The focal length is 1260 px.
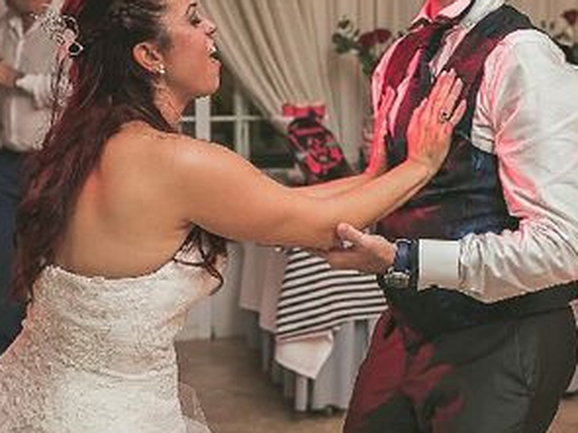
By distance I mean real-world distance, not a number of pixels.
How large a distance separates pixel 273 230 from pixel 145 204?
0.21 meters

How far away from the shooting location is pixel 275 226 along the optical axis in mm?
1998

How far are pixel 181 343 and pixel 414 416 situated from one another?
3271 mm

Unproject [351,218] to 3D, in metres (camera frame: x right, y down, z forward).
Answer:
(0.10, 0.00, 2.03)

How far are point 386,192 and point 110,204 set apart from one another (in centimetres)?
44

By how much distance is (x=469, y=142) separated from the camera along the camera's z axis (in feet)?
6.75

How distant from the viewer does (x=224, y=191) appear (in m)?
1.94

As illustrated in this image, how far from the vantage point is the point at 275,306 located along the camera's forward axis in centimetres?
436

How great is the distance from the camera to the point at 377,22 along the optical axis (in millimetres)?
5247

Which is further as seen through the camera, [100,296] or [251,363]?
[251,363]

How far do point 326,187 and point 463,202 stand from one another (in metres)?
0.25

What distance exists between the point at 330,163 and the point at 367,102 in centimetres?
91

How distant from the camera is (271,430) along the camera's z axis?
4.24m

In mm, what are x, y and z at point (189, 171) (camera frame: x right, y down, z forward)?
(-152, -69, 1919)

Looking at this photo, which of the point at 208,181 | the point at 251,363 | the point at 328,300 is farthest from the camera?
the point at 251,363

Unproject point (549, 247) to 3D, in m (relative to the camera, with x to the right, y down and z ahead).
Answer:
(0.40, 0.05, 1.93)

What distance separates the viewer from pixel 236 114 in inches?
211

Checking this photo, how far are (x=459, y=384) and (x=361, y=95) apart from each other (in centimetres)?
332

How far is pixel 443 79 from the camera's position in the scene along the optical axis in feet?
6.81

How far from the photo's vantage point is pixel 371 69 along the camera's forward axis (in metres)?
4.98

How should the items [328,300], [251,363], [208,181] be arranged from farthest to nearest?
[251,363] > [328,300] > [208,181]

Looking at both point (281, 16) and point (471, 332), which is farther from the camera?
point (281, 16)
